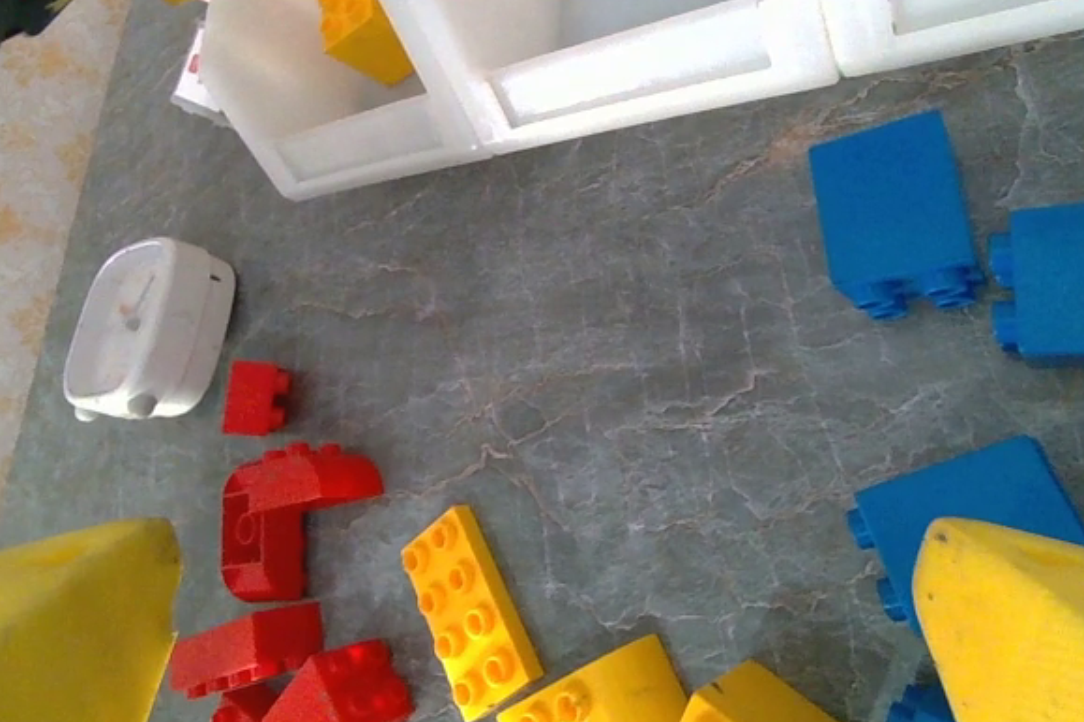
Operator: From the camera's own point of view, is the blue brick at x=1066, y=259 toward its left or right?
Robot: right
Operator: Looking from the camera, where would a wedge on the yellow brick at x=483, y=646 stop it from drifting sideways into the blue lego at x=886, y=182, left or right?
Robot: right
Operator: Turn the image a quarter turn anticlockwise: which of the yellow brick at x=483, y=646 or the blue lego at x=886, y=182 is then nearer the right-hand edge?
Robot: the yellow brick
Operator: After exchanging the two side halves of this picture, would the right half contain the blue lego at x=886, y=182?
Robot: no
Operator: Hit the blue brick at x=1066, y=259 from its right side, as seen in the image: would it move toward the picture's middle?
Robot: yes
Operator: If depth is the z coordinate along the optical axis, pointing away from the lens, is the depth of the yellow brick at x=483, y=646 lower than that of the blue brick at x=1066, y=259?
Robot: no
